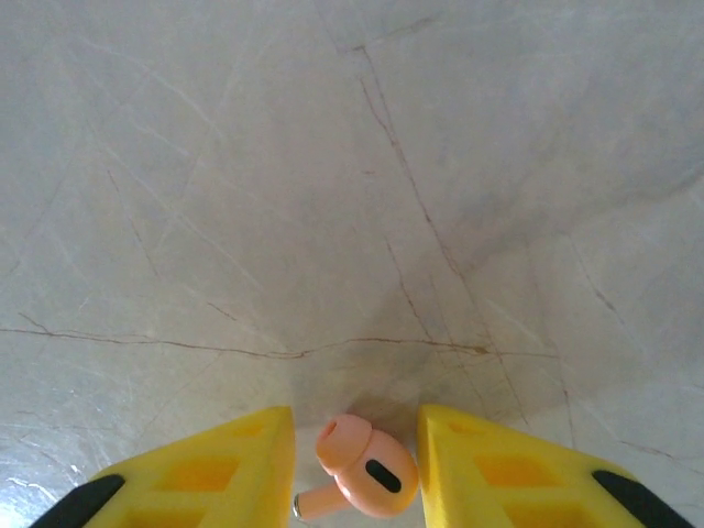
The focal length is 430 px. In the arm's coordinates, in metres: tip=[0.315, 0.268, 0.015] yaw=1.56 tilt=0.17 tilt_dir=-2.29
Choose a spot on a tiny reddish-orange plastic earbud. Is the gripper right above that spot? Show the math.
Tiny reddish-orange plastic earbud: pixel (372, 468)
Spot straight below the gripper: (353, 428)
Error right in the picture: about 0.004 m
Error up in the picture: about -0.003 m
Picture right, in the arm's axes = (cos(yaw), sin(yaw)) = (cos(1.56), sin(1.56)) = (0.011, 1.000)
Picture up, in the arm's axes = (-sin(yaw), cos(yaw)) = (-1.000, 0.011)
Move = error right * picture right + error up * picture up = 0.004 * (0.011, 1.000) + (-0.003) * (-1.000, 0.011) = (0.003, 0.004) m
Goal = tip + move = (0.315, 0.268) + (0.003, 0.004) = (0.318, 0.272) m
Distance to move = sqrt(0.003^2 + 0.004^2) = 0.005 m
Lined up (within 0.02 m)? 0.005 < 0.02, so yes
